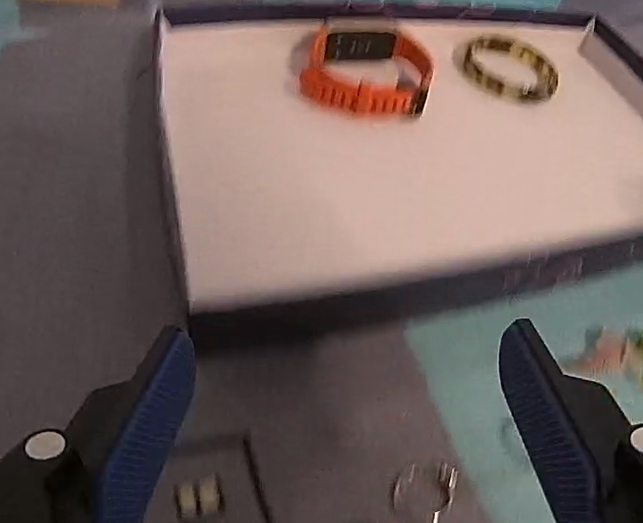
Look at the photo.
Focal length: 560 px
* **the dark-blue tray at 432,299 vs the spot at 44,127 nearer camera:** the dark-blue tray at 432,299
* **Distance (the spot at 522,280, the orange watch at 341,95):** 4.9 inches
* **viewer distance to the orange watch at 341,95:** 10.2 inches
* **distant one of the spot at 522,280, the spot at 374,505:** the spot at 522,280
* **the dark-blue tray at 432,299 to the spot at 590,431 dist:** 4.3 inches
